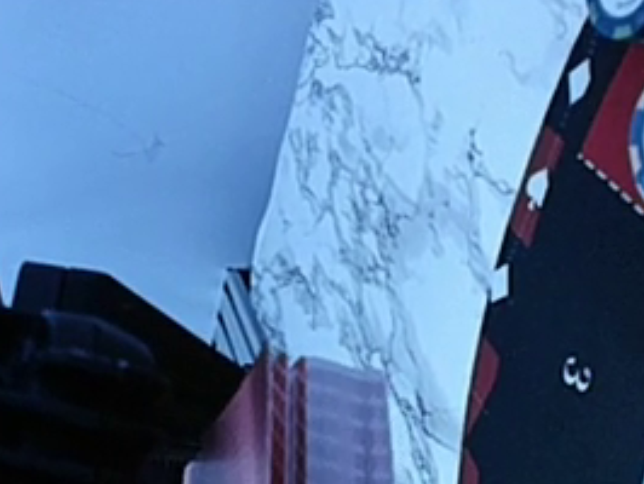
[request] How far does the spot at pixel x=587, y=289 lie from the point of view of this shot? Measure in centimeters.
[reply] 26.9 centimeters, roughly.
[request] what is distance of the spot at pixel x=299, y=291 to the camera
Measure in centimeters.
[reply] That's 54.1 centimeters.
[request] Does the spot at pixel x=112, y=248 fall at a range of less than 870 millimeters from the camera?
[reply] yes
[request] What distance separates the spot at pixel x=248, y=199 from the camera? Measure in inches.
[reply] Maybe 27.2 inches.
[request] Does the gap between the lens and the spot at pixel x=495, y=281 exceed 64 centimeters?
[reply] no
